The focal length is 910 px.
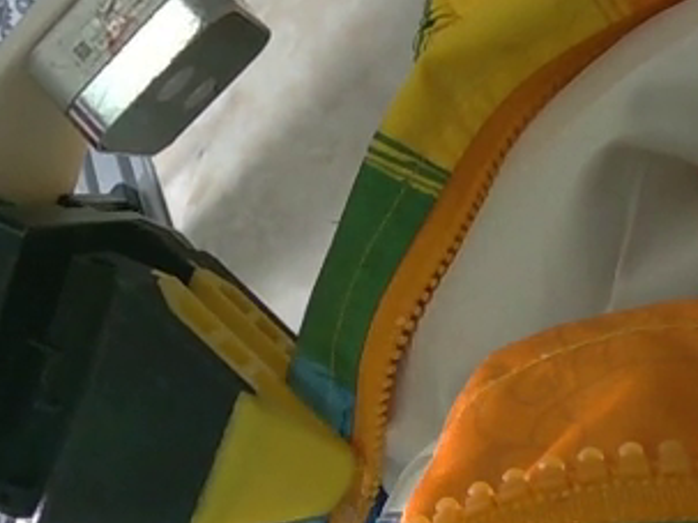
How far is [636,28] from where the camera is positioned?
0.602 ft

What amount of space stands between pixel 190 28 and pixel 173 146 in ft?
0.94

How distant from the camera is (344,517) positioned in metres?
0.20

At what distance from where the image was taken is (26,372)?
193 mm

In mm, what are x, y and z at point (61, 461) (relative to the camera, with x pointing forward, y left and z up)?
(190, 61, -43)

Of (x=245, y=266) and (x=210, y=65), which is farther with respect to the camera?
(x=245, y=266)

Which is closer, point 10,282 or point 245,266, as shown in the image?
point 10,282

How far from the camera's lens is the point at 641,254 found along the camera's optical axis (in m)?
0.17

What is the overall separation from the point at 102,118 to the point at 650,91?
0.363 ft

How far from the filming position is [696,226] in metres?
0.18

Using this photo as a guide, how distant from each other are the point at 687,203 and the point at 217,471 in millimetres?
108

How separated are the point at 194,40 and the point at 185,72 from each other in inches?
0.40

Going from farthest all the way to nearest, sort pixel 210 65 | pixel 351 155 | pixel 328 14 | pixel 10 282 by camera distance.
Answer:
1. pixel 328 14
2. pixel 351 155
3. pixel 210 65
4. pixel 10 282

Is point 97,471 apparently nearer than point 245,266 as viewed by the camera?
Yes

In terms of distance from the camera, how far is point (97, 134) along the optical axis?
198 millimetres

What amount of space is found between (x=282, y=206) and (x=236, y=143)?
0.06 m

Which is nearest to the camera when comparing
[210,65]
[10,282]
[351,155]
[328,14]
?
[10,282]

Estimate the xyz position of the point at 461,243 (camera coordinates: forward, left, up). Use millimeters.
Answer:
(186, -23, 3)

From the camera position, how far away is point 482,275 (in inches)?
7.04

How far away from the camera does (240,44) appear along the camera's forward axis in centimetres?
21.2

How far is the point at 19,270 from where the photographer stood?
0.595ft

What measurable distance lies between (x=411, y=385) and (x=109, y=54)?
3.68 inches

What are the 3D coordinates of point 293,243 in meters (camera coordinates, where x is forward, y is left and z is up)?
(0.355, 0.021, 0.006)
